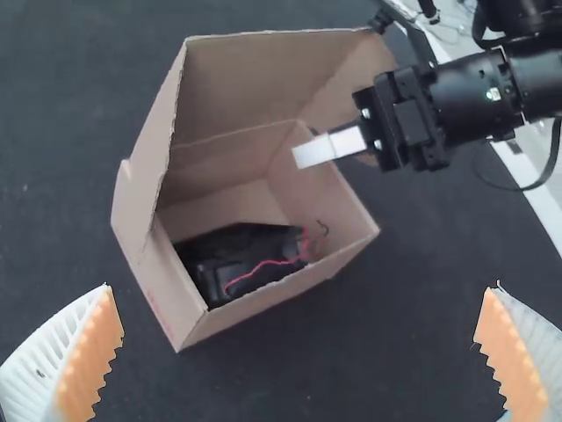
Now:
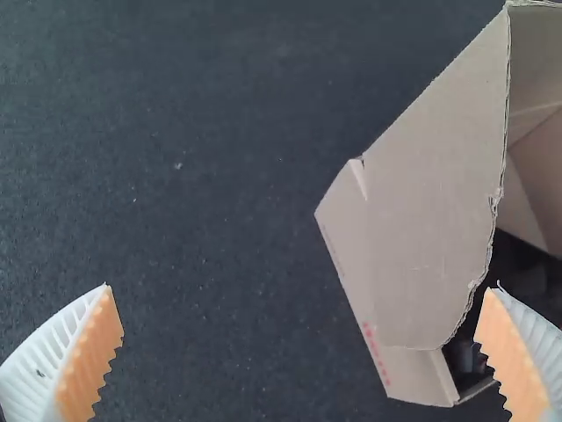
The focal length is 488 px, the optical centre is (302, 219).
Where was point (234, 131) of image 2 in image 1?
[60, 167]
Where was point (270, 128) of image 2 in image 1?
[84, 165]
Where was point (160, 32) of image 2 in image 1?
[17, 99]
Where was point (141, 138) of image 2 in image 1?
[1, 170]
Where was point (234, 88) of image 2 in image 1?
[62, 139]
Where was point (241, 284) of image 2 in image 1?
[62, 266]
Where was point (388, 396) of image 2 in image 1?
[176, 350]
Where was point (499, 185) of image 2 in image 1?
[178, 113]
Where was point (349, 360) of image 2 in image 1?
[141, 323]
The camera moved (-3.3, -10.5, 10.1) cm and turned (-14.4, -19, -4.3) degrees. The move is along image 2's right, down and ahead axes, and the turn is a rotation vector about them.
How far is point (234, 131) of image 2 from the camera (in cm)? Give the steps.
In image 1: (60, 167)
Lens distortion: too large to triangulate
Estimated depth ≈ 31.9 cm
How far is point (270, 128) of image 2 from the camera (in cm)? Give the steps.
In image 1: (84, 165)
Lens distortion: too large to triangulate
Estimated depth ≈ 32.4 cm
